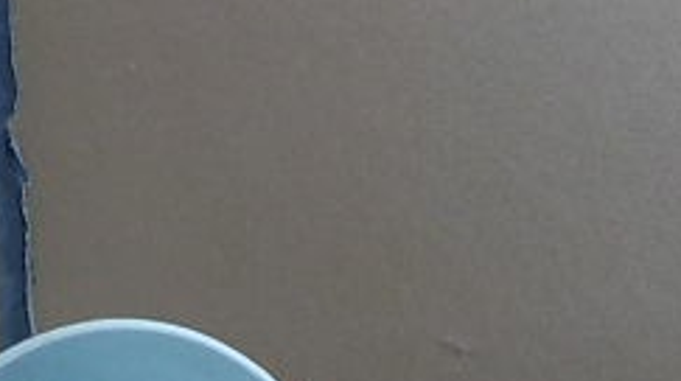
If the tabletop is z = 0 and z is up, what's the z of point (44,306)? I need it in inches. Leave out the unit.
0.0

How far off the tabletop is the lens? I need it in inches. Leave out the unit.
11.2

